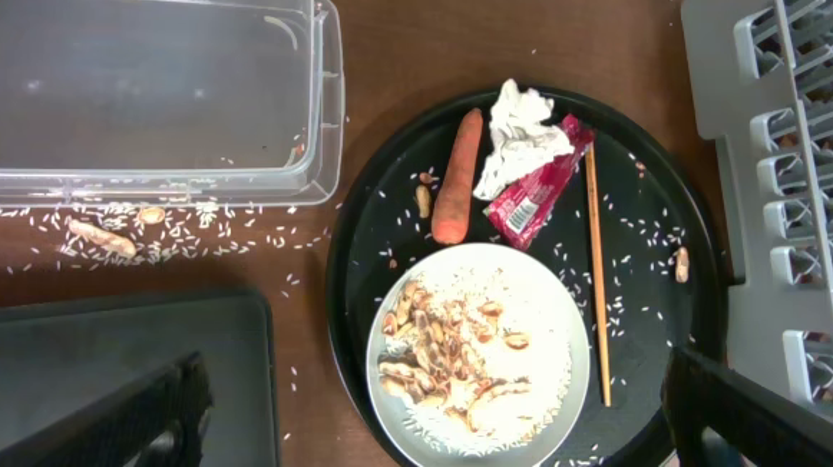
the beige scrap sideways distance from gripper: 25.5 cm to the left
the beige scrap distance along gripper axis: 23.3 cm
